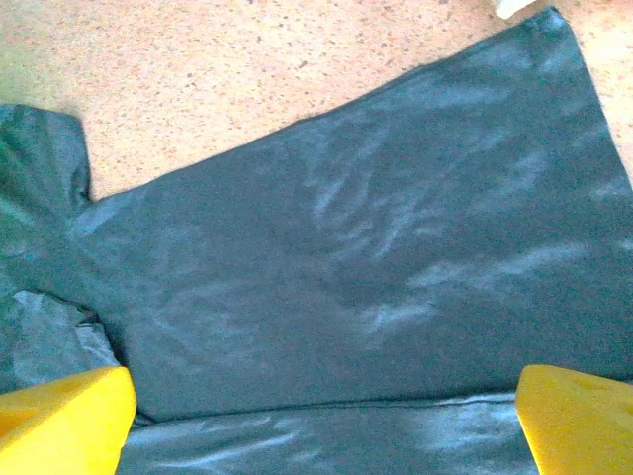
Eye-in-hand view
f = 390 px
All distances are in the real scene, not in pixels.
Question: I want to know how far the spot at pixel x=168, y=137 is from the spot at pixel x=472, y=245.
Answer: 26.4 centimetres.

Question: how far apart the spot at pixel x=90, y=52 and the spot at pixel x=273, y=67
Answer: 21.7 centimetres.

Question: Of the spot at pixel x=472, y=90 and the spot at pixel x=168, y=137, which sits deeper in the scene?
Answer: The spot at pixel x=168, y=137.

Question: Is it the case that the spot at pixel x=403, y=113 lies farther from the camera than the spot at pixel x=168, y=115? Yes or no?
Answer: No.

Question: How far does the camera sit from the spot at pixel x=273, y=67?
Answer: 29.4 centimetres.

